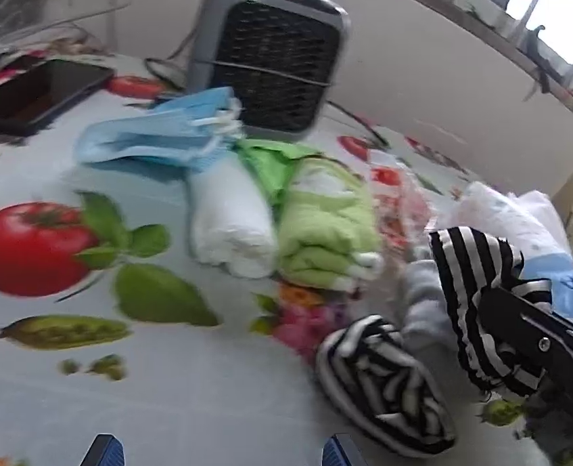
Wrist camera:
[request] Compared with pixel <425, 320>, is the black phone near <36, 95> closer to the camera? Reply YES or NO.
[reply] NO
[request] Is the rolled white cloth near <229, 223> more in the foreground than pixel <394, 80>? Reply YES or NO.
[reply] YES
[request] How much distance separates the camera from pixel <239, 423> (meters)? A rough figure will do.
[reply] Approximately 0.14 meters.
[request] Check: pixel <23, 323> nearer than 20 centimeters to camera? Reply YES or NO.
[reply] YES
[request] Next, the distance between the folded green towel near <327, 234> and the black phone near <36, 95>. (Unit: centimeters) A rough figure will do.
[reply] Somewhere around 25 centimeters.
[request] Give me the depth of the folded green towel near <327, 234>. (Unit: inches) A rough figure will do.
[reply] I'd estimate 8 inches.
